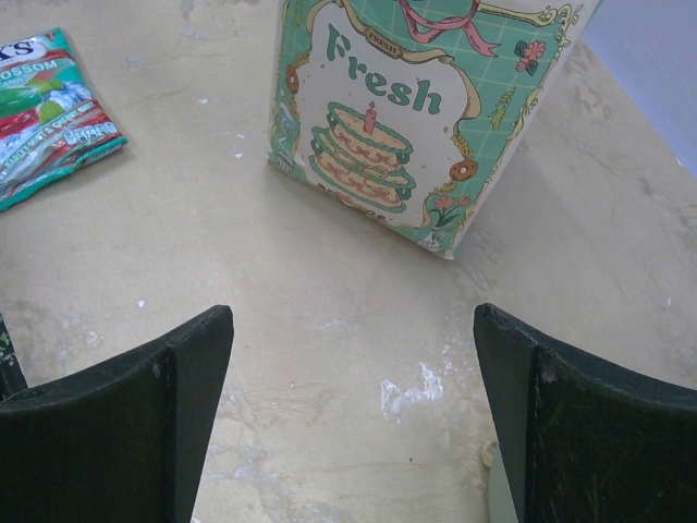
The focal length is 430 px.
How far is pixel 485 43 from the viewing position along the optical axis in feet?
0.76

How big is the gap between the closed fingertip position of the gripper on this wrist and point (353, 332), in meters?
0.24

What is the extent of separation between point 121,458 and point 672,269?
54.8 cm

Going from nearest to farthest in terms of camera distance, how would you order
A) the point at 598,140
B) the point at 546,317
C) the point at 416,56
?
the point at 416,56 → the point at 546,317 → the point at 598,140

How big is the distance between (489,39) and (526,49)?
0.067 ft

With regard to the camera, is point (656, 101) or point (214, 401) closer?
point (214, 401)

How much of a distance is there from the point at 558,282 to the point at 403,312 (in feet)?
0.55

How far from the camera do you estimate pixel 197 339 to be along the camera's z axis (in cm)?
11.7

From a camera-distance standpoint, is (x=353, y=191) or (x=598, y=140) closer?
(x=353, y=191)

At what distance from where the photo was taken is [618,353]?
419mm

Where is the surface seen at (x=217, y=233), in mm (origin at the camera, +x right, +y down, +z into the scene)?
(-126, -31, 390)

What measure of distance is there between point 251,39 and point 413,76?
11.25 inches

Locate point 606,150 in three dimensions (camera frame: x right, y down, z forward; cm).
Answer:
(29.6, -13.7, 50.0)

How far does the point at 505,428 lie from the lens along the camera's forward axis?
0.12m

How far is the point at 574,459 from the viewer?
3.22 inches

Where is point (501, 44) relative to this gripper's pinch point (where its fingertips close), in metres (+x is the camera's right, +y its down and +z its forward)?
(0.080, -0.136, 0.079)

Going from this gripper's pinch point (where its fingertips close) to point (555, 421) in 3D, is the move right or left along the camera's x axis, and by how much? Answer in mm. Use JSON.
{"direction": "right", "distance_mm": 43}

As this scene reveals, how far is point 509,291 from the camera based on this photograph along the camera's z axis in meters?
0.42

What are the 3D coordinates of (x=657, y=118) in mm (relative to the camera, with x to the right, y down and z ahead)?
(376, -186, 527)

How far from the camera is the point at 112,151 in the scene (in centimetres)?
39.7

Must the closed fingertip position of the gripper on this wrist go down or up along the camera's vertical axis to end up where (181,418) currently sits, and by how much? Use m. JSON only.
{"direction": "down", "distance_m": 0.022}

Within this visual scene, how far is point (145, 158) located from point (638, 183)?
53.6 centimetres

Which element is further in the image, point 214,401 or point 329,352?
point 329,352

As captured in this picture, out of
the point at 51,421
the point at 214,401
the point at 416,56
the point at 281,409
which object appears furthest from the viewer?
the point at 281,409

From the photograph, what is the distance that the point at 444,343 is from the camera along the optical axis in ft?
1.29

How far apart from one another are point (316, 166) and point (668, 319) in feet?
1.29

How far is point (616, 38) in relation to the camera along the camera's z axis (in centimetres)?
53.5
